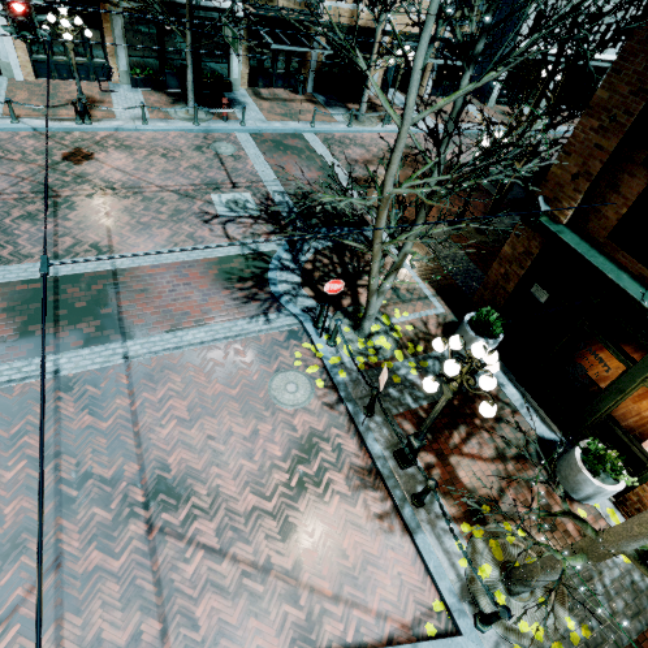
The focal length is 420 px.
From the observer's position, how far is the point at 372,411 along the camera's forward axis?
30.1 feet

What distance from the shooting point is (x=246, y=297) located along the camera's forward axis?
11.1 metres

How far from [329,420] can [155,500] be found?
3599mm

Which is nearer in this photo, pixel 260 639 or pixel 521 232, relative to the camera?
pixel 260 639

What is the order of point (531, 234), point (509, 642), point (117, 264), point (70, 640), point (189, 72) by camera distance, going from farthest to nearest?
point (189, 72) → point (117, 264) → point (531, 234) → point (509, 642) → point (70, 640)

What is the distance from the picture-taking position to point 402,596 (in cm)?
722

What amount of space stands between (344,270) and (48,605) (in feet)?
31.5

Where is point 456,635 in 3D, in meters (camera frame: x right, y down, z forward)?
(2.13, 4.97, 6.98)

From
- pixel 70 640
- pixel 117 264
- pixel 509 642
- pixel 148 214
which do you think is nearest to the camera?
pixel 70 640

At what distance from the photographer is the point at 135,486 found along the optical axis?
7622 millimetres

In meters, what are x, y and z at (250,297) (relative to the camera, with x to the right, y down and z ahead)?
(-1.97, -0.75, 11.18)

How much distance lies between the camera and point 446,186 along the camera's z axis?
19.3 ft

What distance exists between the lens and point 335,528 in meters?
7.72

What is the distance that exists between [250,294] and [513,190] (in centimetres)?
1411

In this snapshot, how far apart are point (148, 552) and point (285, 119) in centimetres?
1820

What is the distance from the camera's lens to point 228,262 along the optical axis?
12.0 metres

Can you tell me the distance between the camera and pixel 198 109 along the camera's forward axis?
18.1 meters

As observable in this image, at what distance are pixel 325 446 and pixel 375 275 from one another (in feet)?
12.2

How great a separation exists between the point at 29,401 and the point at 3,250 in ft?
16.1

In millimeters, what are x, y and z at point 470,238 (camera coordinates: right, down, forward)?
(5341, -3142, 14907)

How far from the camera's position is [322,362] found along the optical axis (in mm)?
10122

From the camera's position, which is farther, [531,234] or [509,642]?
[531,234]
